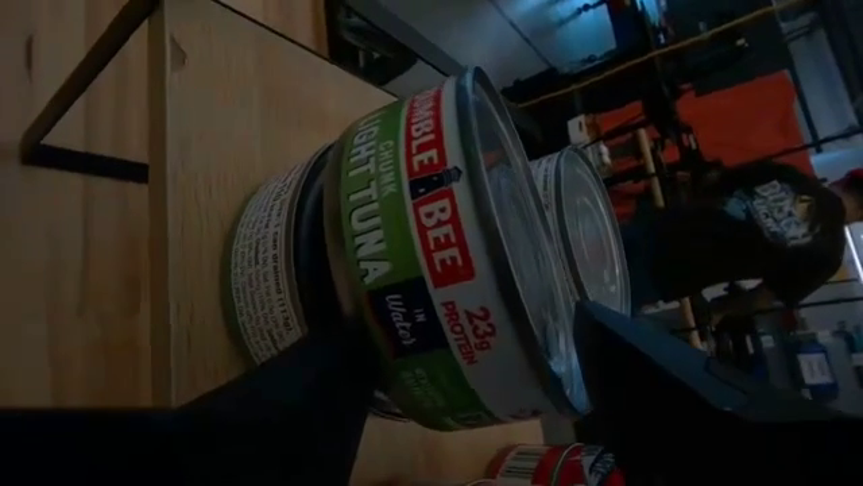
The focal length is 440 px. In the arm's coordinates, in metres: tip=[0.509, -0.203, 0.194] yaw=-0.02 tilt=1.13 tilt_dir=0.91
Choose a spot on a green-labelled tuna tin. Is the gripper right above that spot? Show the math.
Green-labelled tuna tin: pixel (432, 257)
Spot straight below the gripper: (143, 388)
Gap right in the image ≈ -0.029 m (as if seen from straight overhead; perspective puts the point's pixel right of the landing spot)
Gap up in the image ≈ 0.004 m
Image right, in the arm's axes = (cos(yaw), sin(yaw)) = (cos(-0.02), sin(-0.02)) = (1.000, -0.020)
Image up, in the arm's axes = (-sin(yaw), cos(yaw)) = (0.020, 1.000)
Move = gap right × image right + gap up × image up = -0.029 × (1.000, -0.020) + 0.004 × (0.020, 1.000) = (-0.029, 0.005) m
Target = tip + move = (0.509, -0.203) + (-0.029, 0.005) = (0.480, -0.198) m
Distance to move = √((-0.029)² + 0.005²) = 0.029 m
Lined up (within 0.02 m)? 0.029 ≥ 0.02, so no
